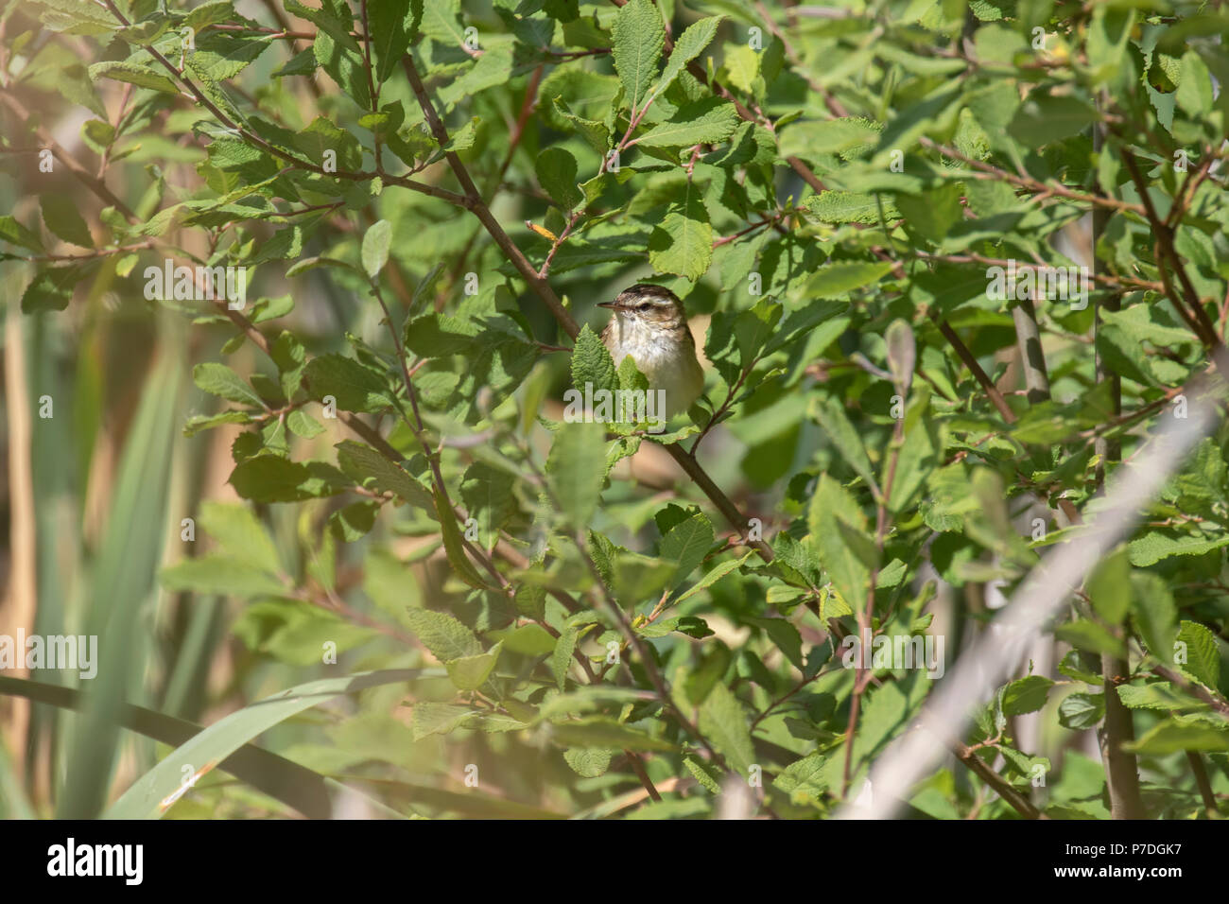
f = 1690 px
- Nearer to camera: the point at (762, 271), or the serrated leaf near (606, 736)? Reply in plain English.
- Closer: the serrated leaf near (606, 736)
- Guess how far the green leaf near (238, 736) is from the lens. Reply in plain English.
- That's 62.6 centimeters.
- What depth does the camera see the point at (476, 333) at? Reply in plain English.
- Estimated at 67.0 centimeters.
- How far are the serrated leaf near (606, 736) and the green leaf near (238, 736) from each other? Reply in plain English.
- approx 18.3 centimeters
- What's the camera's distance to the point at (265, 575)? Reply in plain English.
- 71.2 centimeters.
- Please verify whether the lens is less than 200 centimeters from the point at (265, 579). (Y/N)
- Y
